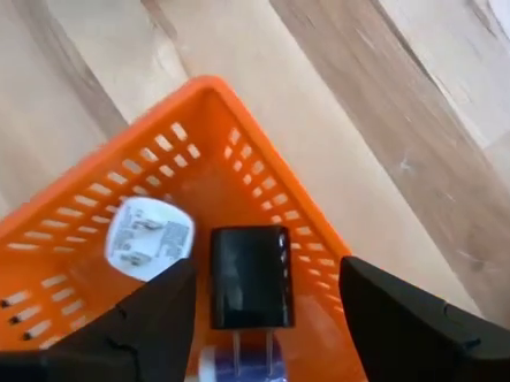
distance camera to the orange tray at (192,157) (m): 0.163
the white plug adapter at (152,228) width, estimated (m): 0.032
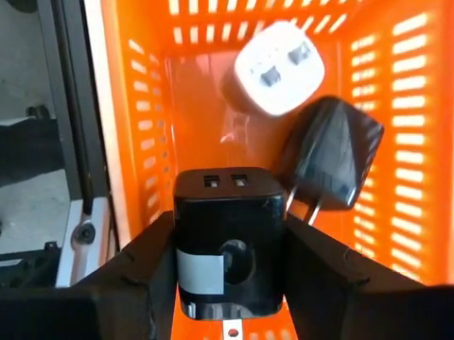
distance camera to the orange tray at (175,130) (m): 0.155
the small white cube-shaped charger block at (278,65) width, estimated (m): 0.032
